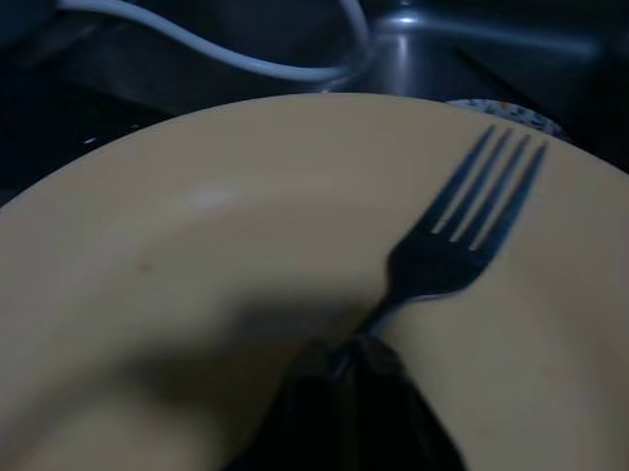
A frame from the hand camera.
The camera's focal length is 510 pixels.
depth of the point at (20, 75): 10.2 inches
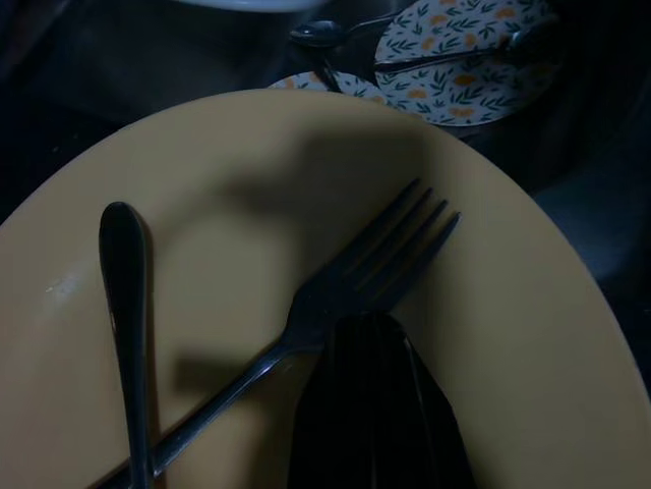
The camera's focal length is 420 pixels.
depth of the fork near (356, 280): 4.9 inches
